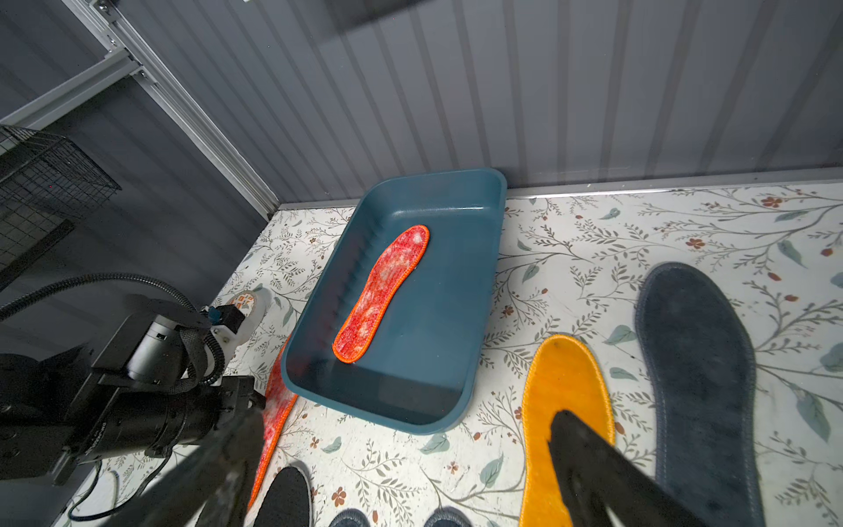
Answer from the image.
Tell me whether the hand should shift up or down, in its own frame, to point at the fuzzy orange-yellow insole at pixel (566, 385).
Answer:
Down.
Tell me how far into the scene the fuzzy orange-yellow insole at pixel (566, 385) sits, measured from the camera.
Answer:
12.0 inches.
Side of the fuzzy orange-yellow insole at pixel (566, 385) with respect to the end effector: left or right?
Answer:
Right.
